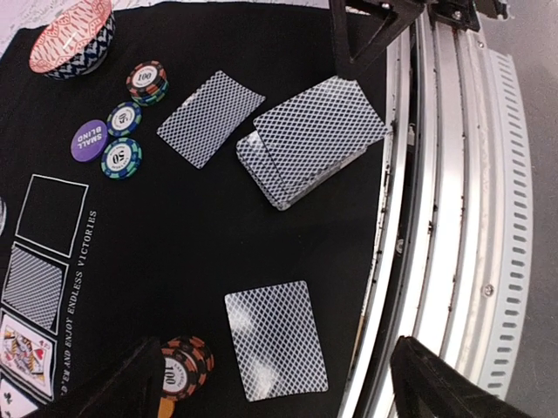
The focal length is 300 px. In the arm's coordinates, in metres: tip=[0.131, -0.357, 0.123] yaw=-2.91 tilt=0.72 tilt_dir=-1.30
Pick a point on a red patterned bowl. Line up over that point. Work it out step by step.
Red patterned bowl: at (71, 48)
Where the gripper would land: (283, 320)
Error right in the image ~ -0.263 m
Error up in the image ~ 0.293 m
Image right, in the arm's axes = (cos(yaw), sin(yaw)) = (cos(-2.91), sin(-2.91)) = (-0.973, -0.230)
Image up, in the arm's axes = (-sin(yaw), cos(yaw)) = (0.230, -0.973)
Move = error right * image right + error up * image up = -0.263 * (-0.973, -0.230) + 0.293 * (0.230, -0.973) = (0.323, -0.225) m
Target = tip + move = (0.131, -0.357) + (0.323, -0.225) = (0.454, -0.582) m
Distance to move = sqrt(0.323**2 + (-0.225)**2) = 0.394 m
Lined up before the move (within 0.02 m)? 0.394 >= 0.02, so no
